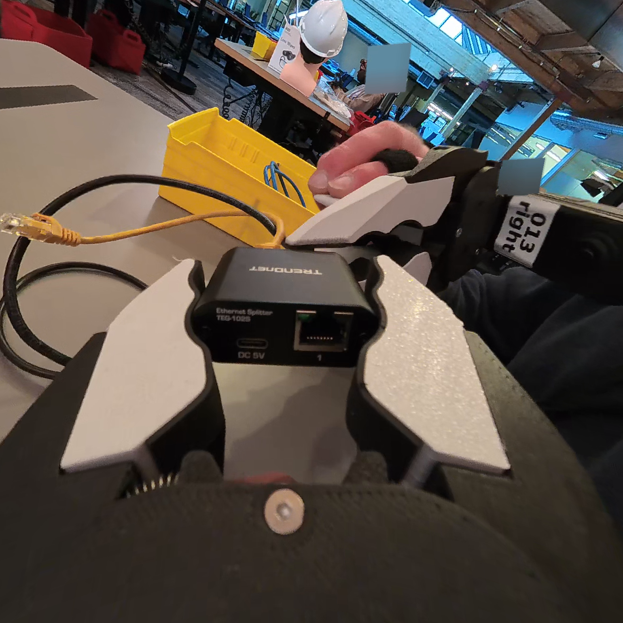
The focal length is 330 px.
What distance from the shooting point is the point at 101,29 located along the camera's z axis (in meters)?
2.409

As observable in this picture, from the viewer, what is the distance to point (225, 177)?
0.414m

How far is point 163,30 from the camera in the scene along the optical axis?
326.8cm

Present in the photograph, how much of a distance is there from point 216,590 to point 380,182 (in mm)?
152

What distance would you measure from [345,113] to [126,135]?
1.543 metres

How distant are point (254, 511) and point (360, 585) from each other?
0.055 ft

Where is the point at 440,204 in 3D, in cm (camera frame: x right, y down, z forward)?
(6.9, -6.0, 17.8)

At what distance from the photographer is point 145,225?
0.392 metres

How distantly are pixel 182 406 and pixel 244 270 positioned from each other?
52 mm

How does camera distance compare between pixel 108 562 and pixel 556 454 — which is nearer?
pixel 108 562

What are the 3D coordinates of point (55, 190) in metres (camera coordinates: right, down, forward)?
(-0.300, -0.144, 0.346)

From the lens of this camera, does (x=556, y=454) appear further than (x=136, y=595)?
Yes

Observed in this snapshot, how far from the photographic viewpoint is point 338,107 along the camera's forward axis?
69.74 inches

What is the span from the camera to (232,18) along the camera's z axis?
3908 mm

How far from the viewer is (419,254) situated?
18.6 centimetres

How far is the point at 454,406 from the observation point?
73 millimetres
